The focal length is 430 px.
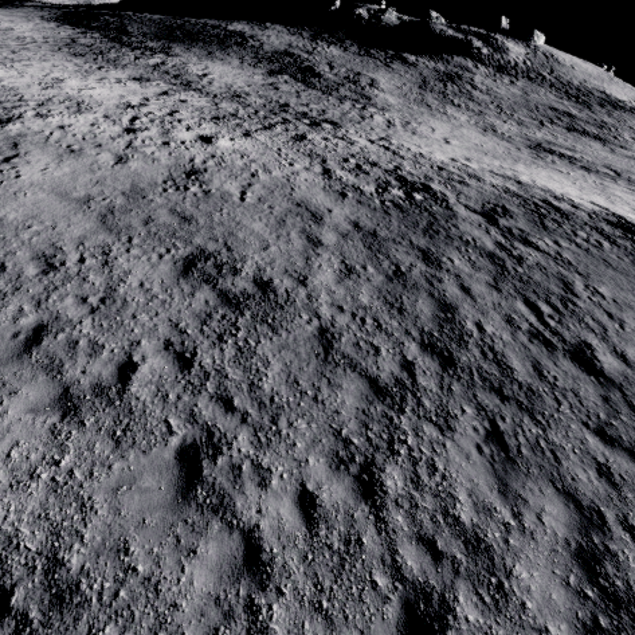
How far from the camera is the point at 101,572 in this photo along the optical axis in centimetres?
517

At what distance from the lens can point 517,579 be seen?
246 inches

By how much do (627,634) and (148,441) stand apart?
25.2 feet

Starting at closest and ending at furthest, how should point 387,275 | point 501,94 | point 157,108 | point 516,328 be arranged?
point 516,328, point 387,275, point 157,108, point 501,94

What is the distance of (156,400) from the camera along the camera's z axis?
7435 millimetres

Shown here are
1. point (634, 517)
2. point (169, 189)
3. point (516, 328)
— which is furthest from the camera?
point (169, 189)

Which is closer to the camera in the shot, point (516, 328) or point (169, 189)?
point (516, 328)

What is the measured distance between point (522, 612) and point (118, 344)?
815cm

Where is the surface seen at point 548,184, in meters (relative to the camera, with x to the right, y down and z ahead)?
(13.09, -7.42, 26.15)

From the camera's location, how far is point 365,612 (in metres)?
5.48

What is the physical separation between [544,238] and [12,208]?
1745 centimetres

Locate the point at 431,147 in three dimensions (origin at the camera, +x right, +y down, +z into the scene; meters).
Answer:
(7.53, -11.21, 30.49)

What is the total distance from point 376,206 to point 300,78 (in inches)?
1503

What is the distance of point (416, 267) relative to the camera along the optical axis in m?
13.1

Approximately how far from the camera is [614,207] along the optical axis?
2373 cm

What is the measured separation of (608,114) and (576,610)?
71861mm

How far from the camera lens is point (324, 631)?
5205 millimetres

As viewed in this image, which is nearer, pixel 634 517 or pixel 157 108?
pixel 634 517

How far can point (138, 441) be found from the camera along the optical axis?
6.75m

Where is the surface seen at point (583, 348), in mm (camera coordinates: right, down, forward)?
(6717, 839, 11233)

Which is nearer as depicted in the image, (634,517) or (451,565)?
(451,565)

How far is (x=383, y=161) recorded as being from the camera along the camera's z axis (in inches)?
885

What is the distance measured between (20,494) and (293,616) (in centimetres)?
418
